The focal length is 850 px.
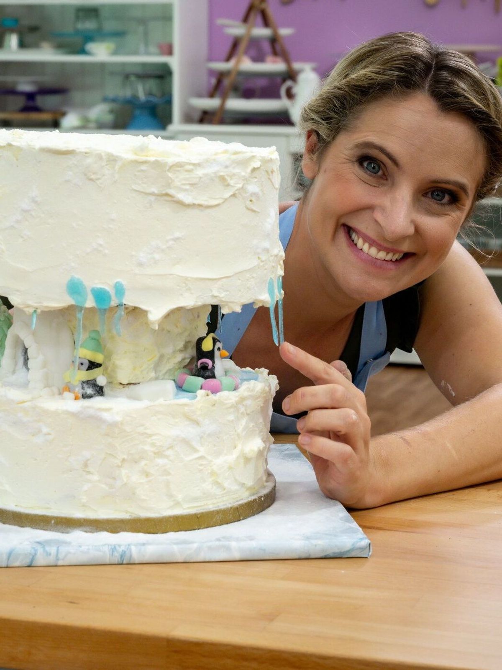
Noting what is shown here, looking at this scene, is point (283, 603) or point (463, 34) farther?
point (463, 34)

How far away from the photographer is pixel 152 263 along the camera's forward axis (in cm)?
101

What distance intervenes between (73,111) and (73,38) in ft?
1.52

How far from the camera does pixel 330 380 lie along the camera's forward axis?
111 cm

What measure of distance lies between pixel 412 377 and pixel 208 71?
6.64 feet

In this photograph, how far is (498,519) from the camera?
45.7 inches

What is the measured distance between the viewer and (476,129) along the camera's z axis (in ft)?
4.18

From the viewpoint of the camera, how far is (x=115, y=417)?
102 centimetres

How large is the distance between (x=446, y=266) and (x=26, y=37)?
3.85 metres

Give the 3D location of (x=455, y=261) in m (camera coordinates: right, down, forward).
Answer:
(0.38, -0.14, 1.60)

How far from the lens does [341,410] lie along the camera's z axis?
3.55 feet

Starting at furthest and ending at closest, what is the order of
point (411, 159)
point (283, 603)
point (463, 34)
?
point (463, 34), point (411, 159), point (283, 603)

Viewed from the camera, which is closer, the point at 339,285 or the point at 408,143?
the point at 408,143

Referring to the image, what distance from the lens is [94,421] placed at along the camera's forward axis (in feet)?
3.35

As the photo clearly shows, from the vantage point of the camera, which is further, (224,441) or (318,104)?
(318,104)

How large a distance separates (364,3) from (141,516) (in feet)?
13.2

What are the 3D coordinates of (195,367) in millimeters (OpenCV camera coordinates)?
(-72, 43, 1117)

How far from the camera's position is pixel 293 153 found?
3.88 meters

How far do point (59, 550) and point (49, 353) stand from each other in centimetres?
25

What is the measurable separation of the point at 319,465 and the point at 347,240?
396mm

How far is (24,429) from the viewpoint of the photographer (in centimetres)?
104

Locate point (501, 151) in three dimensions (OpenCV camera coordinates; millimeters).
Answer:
(396, -289, 1352)

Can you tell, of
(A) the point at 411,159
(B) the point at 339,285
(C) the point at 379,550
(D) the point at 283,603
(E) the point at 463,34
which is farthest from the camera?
(E) the point at 463,34
